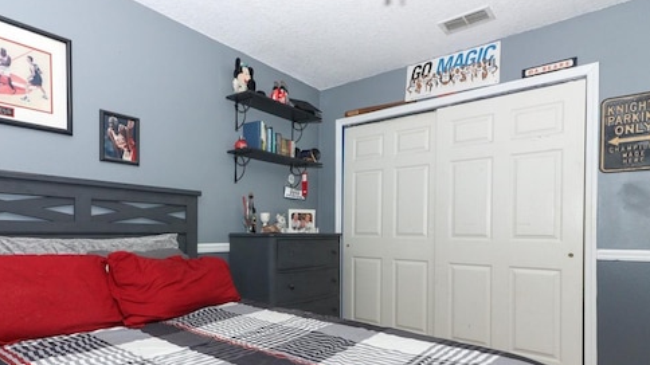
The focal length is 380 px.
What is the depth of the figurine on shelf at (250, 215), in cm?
301.8
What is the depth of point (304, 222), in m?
3.58
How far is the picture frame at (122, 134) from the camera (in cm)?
225.0
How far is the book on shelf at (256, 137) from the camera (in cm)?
292.0
